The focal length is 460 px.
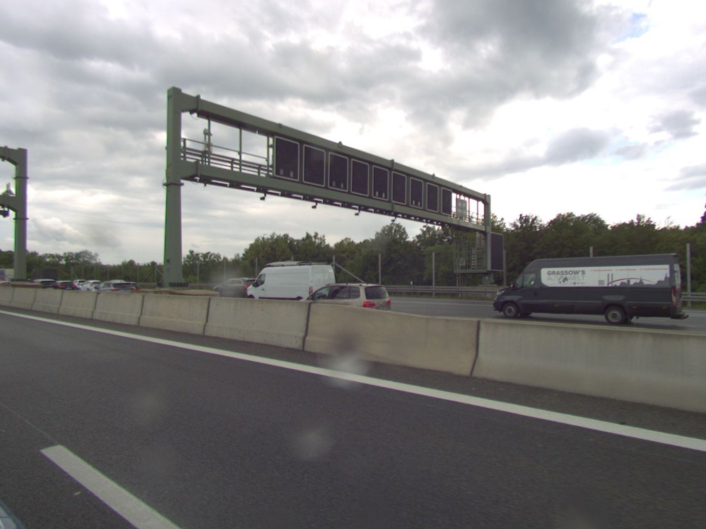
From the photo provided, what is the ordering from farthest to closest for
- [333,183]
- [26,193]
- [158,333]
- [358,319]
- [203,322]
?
[26,193] → [333,183] → [158,333] → [203,322] → [358,319]

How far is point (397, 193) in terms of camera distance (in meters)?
28.1

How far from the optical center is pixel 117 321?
14.2 meters

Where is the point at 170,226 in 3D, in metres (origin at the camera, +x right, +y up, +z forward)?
(-6.74, 1.37, 17.07)

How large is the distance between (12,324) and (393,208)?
1923cm

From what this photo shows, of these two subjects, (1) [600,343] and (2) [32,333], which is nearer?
(1) [600,343]

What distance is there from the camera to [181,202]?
1742 centimetres

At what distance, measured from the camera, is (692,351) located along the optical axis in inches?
198

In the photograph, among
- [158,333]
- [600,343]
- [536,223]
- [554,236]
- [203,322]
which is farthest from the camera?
[536,223]

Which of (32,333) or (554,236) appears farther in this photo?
(554,236)

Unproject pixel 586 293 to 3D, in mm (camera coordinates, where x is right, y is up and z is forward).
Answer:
(9273, -1125, 18407)

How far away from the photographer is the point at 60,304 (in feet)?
59.0

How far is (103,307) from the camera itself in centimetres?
1517

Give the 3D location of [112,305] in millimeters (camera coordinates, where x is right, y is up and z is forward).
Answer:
(-7702, -1285, 14764)

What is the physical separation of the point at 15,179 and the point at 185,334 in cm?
2706

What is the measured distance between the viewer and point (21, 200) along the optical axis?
30299 mm

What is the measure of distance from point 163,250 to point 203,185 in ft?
12.6

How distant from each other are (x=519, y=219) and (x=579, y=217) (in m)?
7.96

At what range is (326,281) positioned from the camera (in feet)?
82.5

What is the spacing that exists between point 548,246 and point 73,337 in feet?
210

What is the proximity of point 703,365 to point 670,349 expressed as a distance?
33 cm

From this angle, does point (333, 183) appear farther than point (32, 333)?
Yes

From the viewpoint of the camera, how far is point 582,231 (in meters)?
62.7
